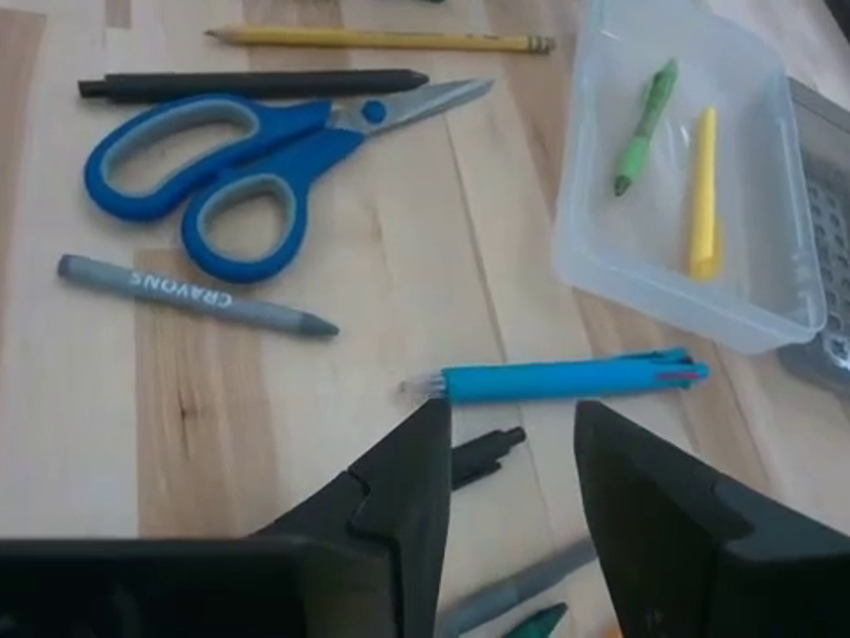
If the grey crayon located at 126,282 tows the blue pen located at 645,371 behind it, which way is the pair heading in the image, left or right?
left
Mirror this picture across its vertical midline: is the grey crayon now left or right of centre?
right
If the green pen located at 657,94 and the grey crayon were lined up directly in front of the lens without changing how far each is from it, which would be at least partly hidden, the green pen located at 657,94 or the grey crayon?
the green pen
Under the rule 'ignore the grey crayon unless it is the nearer of it and the green pen located at 657,94 to the lens', is the grey crayon ignored?
no
